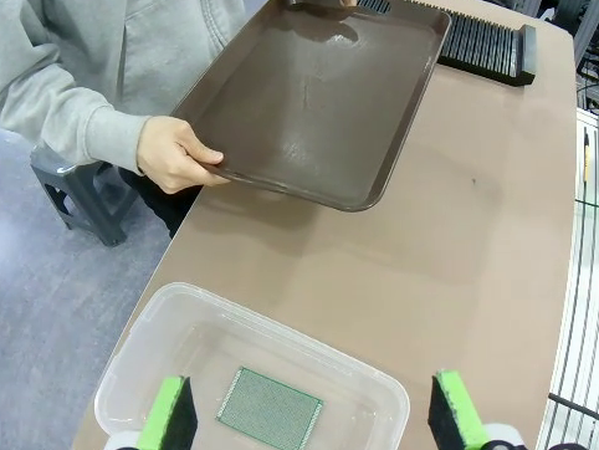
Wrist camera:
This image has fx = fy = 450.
what is distance of the point at x=297, y=220 to the camera
Answer in a sentence. From where the picture was taken, the point at x=297, y=220 is about 66.8 cm away.
what is distance of the point at x=6, y=197 to the camera
Answer in a sentence. From where the picture was taken, the point at x=6, y=197 is about 177.2 cm away.
what is distance of the point at x=25, y=10 to the camera
Answer in a sentence. From where the picture was taken, the point at x=25, y=10 is about 45.7 cm away.
what is distance of the point at x=587, y=240 to the camera
Answer in a sentence. From where the picture was taken, the point at x=587, y=240 is about 78.2 cm away.
what is distance of the point at x=578, y=356 to the camera
Answer in a sentence. From where the picture was taken, the point at x=578, y=356 is about 66.9 cm away.
what is distance of the point at x=0, y=62 to the camera
Answer in a sentence. From where the picture was taken, the point at x=0, y=62 is about 45.9 cm away.
distance the point at x=25, y=10 and the point at x=587, y=240
Answer in a sentence. The direct distance between the point at x=25, y=10 and the point at x=587, y=240 works out to 103.7 cm.
